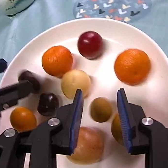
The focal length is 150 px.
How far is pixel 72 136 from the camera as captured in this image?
80 millimetres

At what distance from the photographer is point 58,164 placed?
0.174 m

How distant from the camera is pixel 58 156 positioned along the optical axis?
0.586 ft

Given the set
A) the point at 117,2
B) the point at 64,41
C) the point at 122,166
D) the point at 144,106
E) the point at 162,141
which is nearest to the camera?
the point at 162,141

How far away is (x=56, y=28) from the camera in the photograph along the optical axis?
9.33 inches

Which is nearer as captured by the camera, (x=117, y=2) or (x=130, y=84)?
(x=130, y=84)

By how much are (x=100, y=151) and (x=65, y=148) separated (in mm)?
87

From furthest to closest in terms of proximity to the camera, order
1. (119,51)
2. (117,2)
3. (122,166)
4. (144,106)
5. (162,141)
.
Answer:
(117,2) > (119,51) > (144,106) > (122,166) > (162,141)

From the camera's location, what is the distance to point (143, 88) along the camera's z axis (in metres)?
0.180

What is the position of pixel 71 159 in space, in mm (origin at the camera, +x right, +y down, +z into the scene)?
(-15, 83, 149)

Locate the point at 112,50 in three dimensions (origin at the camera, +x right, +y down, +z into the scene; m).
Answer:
(0.042, -0.050, 0.213)

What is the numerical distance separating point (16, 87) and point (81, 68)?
0.111 m

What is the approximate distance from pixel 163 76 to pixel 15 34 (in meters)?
0.323

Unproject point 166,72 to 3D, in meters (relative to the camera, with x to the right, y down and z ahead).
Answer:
(0.096, -0.010, 0.156)

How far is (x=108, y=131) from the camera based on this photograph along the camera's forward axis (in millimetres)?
174

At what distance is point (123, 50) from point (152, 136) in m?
0.158

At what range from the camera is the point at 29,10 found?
34.9 centimetres

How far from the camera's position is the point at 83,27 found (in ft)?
0.747

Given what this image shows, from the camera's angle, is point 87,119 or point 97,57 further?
point 97,57

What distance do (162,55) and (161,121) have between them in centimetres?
7.9

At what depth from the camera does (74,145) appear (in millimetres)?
82

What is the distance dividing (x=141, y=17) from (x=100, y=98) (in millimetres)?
173

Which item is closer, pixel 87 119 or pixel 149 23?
pixel 87 119
